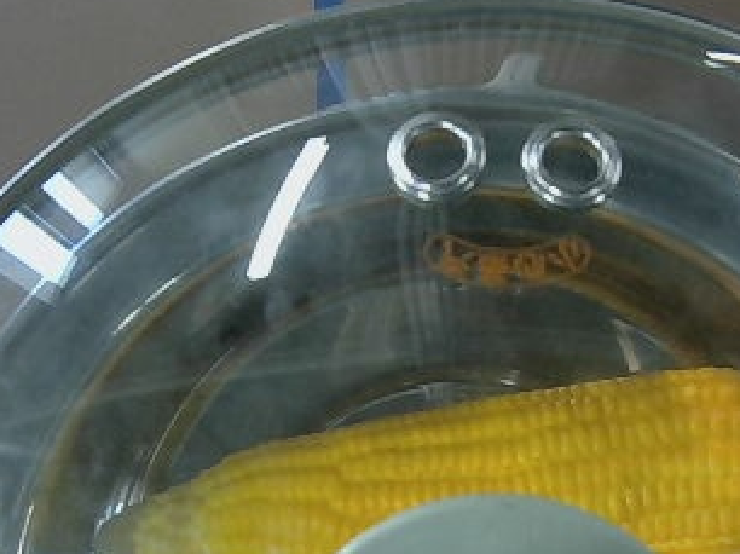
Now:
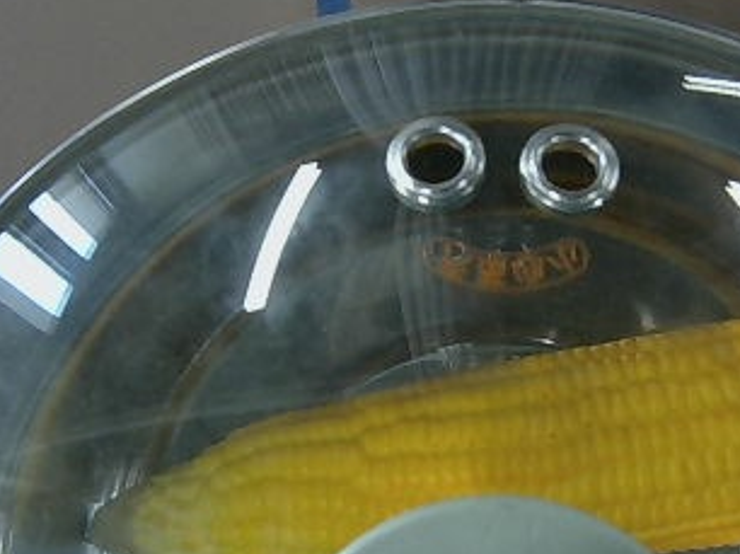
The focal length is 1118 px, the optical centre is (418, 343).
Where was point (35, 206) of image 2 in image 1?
moved
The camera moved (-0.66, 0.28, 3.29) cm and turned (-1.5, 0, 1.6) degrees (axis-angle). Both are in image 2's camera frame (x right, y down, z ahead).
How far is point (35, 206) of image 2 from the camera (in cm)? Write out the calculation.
Match in image 1: it moved, so can't triangulate
Estimated depth ~ 21.4 cm
